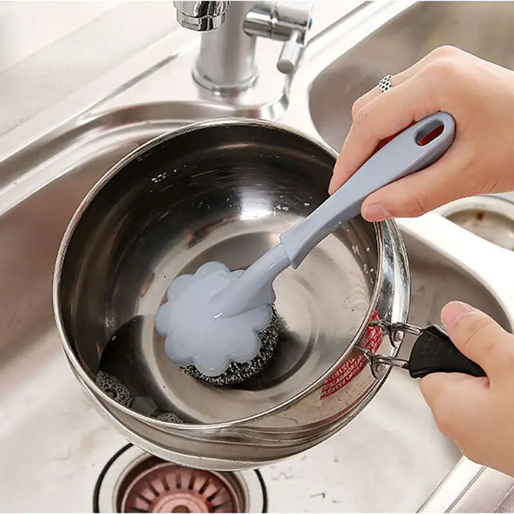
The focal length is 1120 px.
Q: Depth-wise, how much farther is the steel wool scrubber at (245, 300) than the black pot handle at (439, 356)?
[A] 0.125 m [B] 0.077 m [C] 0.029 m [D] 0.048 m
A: A
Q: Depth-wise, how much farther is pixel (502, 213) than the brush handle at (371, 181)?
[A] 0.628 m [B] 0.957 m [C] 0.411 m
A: C
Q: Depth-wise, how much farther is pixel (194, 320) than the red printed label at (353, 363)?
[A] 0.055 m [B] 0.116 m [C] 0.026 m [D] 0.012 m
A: B
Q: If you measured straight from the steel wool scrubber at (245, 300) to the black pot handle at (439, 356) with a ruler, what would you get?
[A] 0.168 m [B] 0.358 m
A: A
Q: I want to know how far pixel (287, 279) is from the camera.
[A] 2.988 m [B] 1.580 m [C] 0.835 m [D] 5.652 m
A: C
